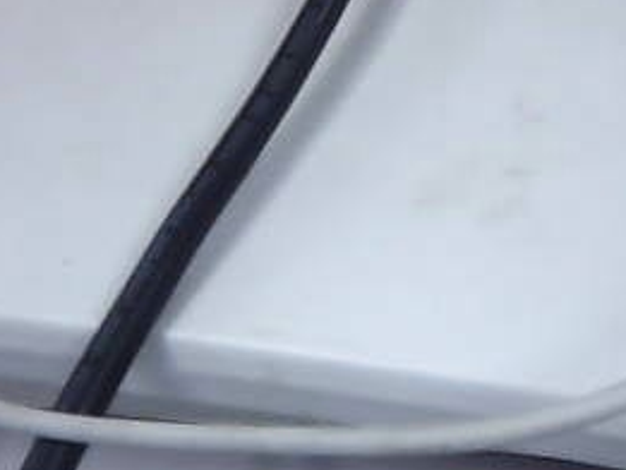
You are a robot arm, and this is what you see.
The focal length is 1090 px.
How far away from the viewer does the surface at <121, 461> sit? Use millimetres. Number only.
180

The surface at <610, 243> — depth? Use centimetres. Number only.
16.3

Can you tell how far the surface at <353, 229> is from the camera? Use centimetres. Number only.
17.0

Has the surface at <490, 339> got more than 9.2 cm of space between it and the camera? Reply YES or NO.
YES.

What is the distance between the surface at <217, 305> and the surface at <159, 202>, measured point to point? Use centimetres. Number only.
2.4

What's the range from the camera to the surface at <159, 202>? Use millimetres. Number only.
178

